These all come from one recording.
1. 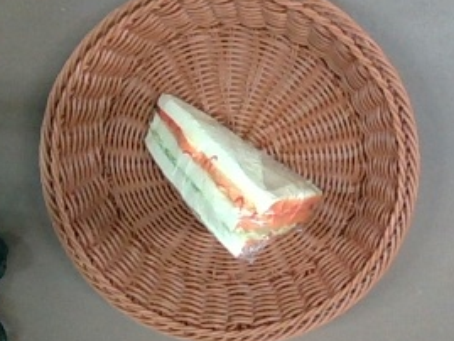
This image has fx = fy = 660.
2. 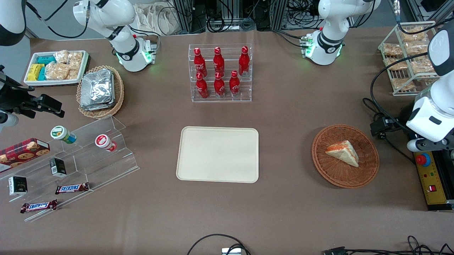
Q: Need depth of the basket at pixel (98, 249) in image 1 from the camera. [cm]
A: 54.8 cm
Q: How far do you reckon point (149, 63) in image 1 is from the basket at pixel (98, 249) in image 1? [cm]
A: 15.8 cm
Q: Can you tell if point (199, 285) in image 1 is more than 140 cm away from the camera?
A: no
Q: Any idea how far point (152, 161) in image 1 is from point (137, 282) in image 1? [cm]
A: 10.2 cm
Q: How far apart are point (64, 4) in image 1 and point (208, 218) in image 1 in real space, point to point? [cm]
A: 22.8 cm
